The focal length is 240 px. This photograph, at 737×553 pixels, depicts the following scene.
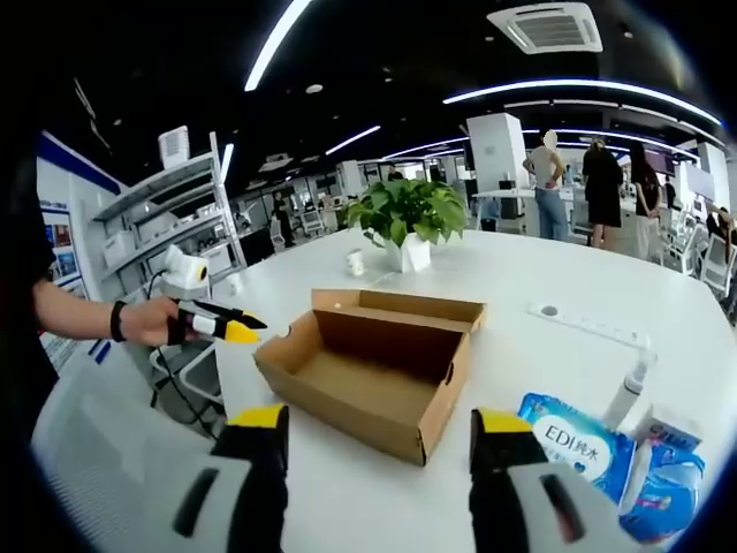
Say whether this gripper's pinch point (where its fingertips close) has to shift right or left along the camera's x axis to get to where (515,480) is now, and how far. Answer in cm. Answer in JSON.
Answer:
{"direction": "right", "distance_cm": 2.8}

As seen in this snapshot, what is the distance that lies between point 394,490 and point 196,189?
3.52 meters

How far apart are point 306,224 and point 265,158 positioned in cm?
200.6

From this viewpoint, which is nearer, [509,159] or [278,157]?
[509,159]

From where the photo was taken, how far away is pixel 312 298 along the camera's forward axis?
18.08 inches

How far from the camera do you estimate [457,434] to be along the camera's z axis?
0.26 meters

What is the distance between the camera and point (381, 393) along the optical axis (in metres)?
0.34

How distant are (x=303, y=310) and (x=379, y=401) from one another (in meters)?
0.42

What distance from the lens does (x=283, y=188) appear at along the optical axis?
551.0 centimetres

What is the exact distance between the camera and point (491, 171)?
4.51 metres

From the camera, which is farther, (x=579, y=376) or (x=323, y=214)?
(x=323, y=214)

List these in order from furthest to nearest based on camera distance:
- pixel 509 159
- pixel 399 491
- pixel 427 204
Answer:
pixel 509 159 → pixel 427 204 → pixel 399 491

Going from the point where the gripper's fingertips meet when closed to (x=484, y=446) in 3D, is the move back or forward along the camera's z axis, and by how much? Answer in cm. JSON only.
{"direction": "back", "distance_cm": 5.7}

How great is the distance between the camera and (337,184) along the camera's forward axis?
6.04m

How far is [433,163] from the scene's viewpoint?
5.59 m

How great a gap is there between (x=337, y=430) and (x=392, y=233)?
1.562 feet

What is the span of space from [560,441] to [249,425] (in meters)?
0.28

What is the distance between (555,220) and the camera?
2080mm

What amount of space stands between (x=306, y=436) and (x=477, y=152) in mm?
5992

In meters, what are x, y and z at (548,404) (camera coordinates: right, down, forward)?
(0.198, 0.126, 0.213)

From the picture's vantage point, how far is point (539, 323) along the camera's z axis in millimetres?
404

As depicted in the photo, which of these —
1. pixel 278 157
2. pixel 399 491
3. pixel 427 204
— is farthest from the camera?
pixel 278 157

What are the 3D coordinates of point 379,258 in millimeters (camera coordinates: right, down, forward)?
(2, -155, 973)

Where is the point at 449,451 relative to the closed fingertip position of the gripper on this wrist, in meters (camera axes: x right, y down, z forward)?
(0.073, 0.128, 0.111)

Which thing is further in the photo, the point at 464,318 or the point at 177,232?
the point at 177,232

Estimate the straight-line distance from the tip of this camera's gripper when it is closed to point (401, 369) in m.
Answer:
0.26

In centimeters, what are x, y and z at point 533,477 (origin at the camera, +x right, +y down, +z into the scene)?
(4.4, 5.2, 4.4)
